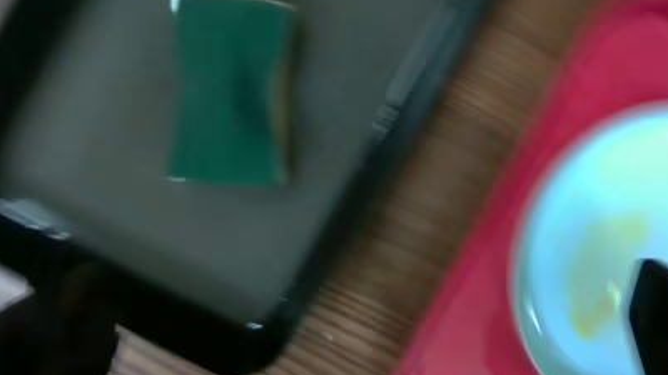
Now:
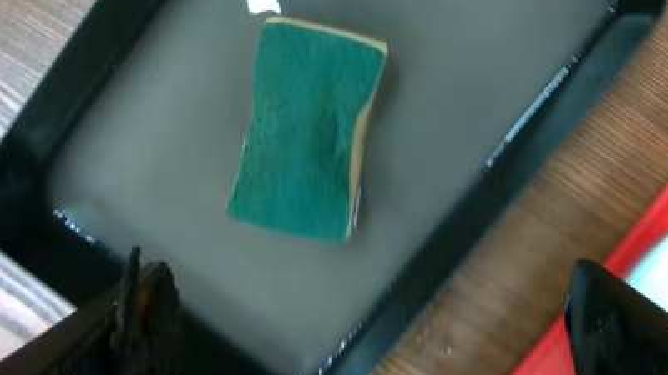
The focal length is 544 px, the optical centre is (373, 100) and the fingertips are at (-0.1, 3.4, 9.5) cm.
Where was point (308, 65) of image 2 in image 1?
[223, 29]
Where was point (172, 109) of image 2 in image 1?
[102, 91]
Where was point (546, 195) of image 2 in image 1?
[452, 121]
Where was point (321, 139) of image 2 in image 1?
[244, 95]
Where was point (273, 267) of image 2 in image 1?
[216, 223]
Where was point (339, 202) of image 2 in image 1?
[267, 147]
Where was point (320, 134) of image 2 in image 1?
[242, 91]
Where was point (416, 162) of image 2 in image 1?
[333, 107]
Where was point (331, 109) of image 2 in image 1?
[249, 66]
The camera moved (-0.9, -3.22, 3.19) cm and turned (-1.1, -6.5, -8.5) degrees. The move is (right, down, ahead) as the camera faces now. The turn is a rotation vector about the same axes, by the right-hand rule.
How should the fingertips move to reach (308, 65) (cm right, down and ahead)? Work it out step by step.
In image 1: (223, 29)
Lens distortion: small
With the camera's turn undone = (223, 29) rotated by (1.1, 6.5, 8.5) degrees = (300, 4)
Parallax in y = 4 - 65 = -61 px
Pixels from centre = 4 - 100 = -96 px
Depth = (focal length * move down - pixels from centre * move ahead) / parallax = (544 * (-3.22) - (-96) * 3.19) / (-61) = (-1751.68 - (-306.24)) / (-61) = -1445.44 / (-61) = 23.7 cm
Right of the camera = (x - centre x) * depth / focal length = (308 - 373) * 23.7 / 544 = -2.8 cm
Down from the camera = (y - centre y) * depth / focal length = (65 - 100) * 23.7 / 544 = -1.5 cm
Offset = (right, down, depth) - fingertips = (-2.8, -1.5, 23.7) - (-0.1, 3.4, 9.5) = (-2.7, -4.9, 14.2) cm
Between the fingers? no
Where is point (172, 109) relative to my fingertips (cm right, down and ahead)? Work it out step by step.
In image 1: (102, 91)
Lens distortion: small
With the camera's turn undone = (102, 91) rotated by (1.1, 6.5, 8.5) degrees = (180, 48)
Parallax in y = 48 - 109 = -61 px
Pixels from centre = 48 - 100 = -52 px
Depth = (focal length * move down - pixels from centre * move ahead) / parallax = (544 * (-3.22) - (-52) * 3.19) / (-61) = (-1751.68 - (-165.88)) / (-61) = -1585.8 / (-61) = 26.0 cm
Right of the camera = (x - centre x) * depth / focal length = (172 - 373) * 26.0 / 544 = -9.6 cm
Down from the camera = (y - centre y) * depth / focal length = (109 - 100) * 26.0 / 544 = 0.4 cm
Offset = (right, down, depth) - fingertips = (-9.6, 0.4, 26.0) - (-0.1, 3.4, 9.5) = (-9.5, -3.0, 16.5) cm
Between the fingers? no
